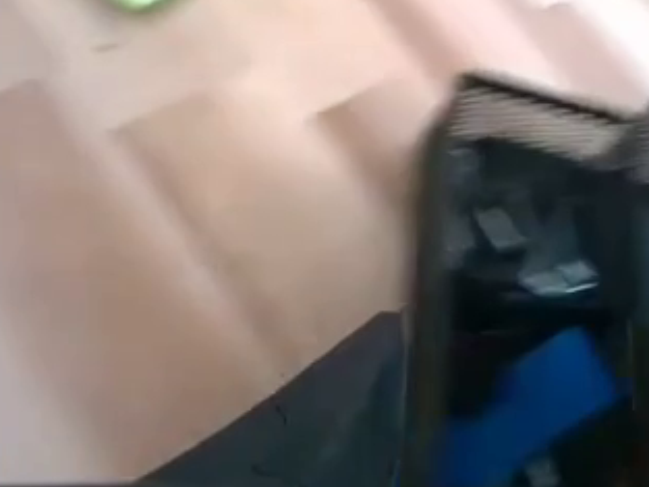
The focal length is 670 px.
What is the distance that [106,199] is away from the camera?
17.9 centimetres

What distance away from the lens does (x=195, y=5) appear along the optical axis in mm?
204

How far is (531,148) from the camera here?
173mm

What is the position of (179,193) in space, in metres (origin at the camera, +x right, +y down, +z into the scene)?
(-0.036, -0.013, 0.182)

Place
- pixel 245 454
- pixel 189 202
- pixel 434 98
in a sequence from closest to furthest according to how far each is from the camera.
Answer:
pixel 245 454 < pixel 189 202 < pixel 434 98

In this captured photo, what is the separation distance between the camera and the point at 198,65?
0.645ft

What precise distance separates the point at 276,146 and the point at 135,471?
0.09 metres

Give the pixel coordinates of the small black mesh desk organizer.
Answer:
(525,295)

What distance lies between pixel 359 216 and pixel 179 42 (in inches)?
2.78

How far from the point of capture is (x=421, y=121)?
0.668ft

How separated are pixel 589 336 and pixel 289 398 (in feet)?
0.33

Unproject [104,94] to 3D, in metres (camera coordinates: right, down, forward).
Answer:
(-0.056, -0.039, 0.189)

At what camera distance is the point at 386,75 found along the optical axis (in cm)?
20.7

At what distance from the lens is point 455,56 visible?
21.5cm

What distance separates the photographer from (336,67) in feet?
0.67

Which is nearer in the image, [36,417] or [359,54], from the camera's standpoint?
[36,417]

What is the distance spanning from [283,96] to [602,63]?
0.12 m

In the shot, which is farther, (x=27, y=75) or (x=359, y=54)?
(x=359, y=54)
